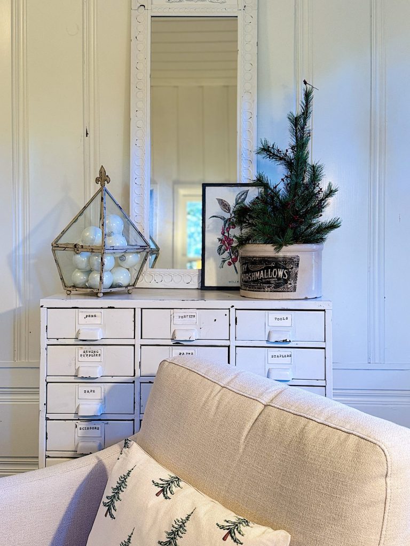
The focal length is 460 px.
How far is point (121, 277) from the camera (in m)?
1.637
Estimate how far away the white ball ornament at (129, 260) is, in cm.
166.1
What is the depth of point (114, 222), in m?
1.621
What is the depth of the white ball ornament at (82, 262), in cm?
161.2
